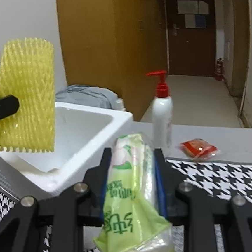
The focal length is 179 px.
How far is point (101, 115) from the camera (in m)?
0.281
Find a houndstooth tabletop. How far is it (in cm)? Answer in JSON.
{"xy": [249, 189], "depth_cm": 27.3}
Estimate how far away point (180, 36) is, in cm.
343.0
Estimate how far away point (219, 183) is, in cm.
30.5
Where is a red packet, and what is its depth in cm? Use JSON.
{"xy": [199, 147], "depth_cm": 38.5}
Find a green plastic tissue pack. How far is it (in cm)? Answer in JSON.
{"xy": [132, 201], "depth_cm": 7.3}
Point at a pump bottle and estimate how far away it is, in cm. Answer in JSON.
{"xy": [162, 110], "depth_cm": 35.0}
